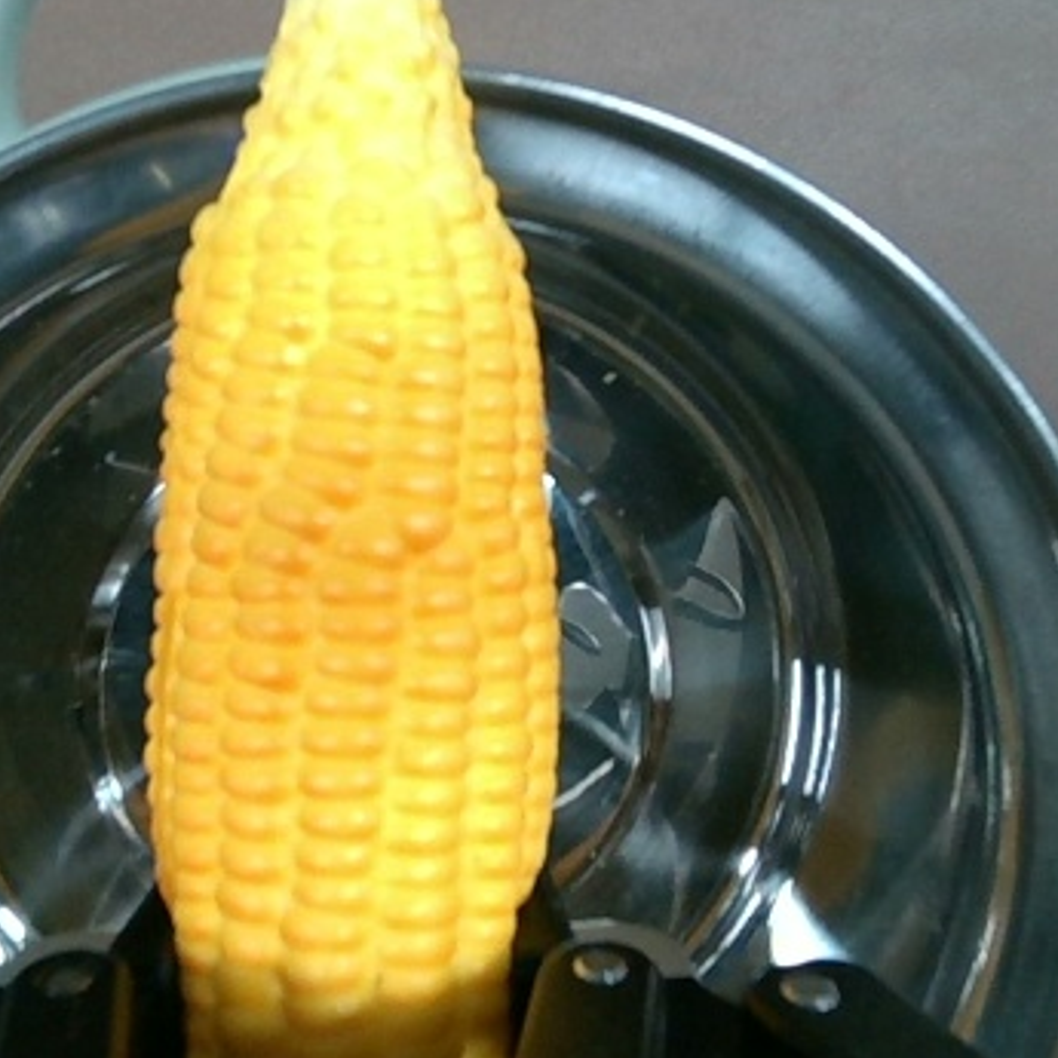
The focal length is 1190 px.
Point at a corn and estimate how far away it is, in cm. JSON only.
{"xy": [357, 608], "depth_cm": 11.6}
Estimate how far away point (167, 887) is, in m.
0.124
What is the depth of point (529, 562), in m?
0.124
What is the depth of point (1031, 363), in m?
0.311
